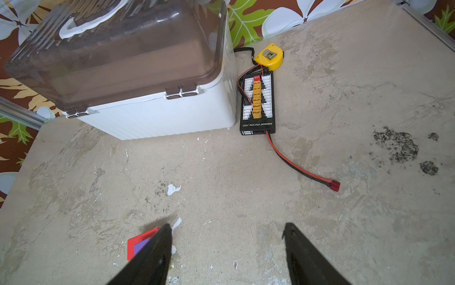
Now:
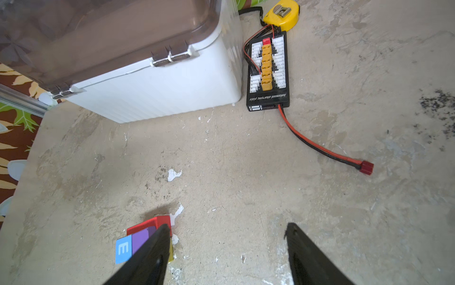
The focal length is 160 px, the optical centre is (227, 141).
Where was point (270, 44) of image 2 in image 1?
[260, 80]
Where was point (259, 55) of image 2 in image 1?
[251, 89]
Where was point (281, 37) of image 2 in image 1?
[269, 75]
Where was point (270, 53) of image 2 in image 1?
[260, 88]
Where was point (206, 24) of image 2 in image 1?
[211, 72]
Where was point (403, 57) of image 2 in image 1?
[361, 99]
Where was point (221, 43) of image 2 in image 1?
[222, 84]
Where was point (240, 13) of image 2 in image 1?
[235, 51]
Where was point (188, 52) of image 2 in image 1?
[196, 91]
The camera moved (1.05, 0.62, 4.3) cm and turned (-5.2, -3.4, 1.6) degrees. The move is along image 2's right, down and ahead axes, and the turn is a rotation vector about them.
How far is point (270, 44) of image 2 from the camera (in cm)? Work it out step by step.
Match in image 1: (260, 80)
Lens distortion: small, but non-square pixels can throw off triangulation
Depth by eye ≈ 29.1 cm
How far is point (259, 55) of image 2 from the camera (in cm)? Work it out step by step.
Match in image 1: (251, 89)
Lens distortion: small, but non-square pixels can throw off triangulation
Depth by eye ≈ 29.4 cm
